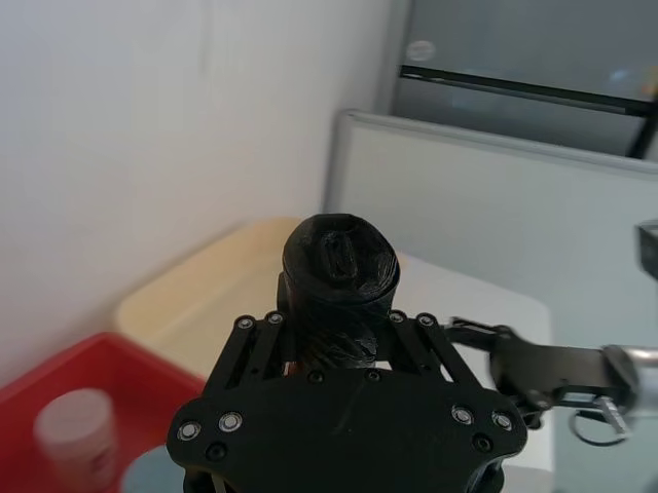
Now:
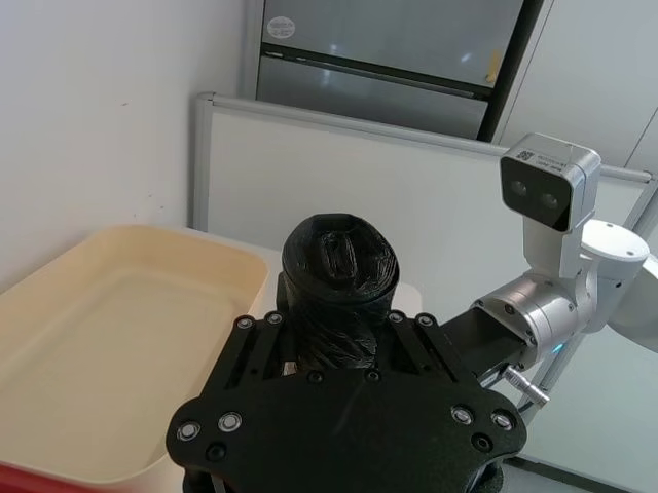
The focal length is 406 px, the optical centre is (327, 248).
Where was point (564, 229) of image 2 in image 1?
out of view
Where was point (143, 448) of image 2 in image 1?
hidden
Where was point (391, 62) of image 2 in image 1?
[530, 78]
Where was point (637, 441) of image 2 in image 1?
out of view
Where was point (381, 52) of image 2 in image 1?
[521, 69]
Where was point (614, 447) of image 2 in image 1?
out of view
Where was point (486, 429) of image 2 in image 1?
on the gripper
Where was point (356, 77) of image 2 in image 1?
[492, 94]
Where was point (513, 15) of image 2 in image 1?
out of view
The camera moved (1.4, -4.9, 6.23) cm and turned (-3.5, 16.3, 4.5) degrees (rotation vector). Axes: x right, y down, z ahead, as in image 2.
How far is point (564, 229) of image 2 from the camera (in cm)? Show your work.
In image 1: out of view, so can't triangulate
Estimated depth ≈ 23.0 cm
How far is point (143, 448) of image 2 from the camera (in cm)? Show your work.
In image 1: hidden, so can't triangulate
Estimated depth ≈ 41.0 cm
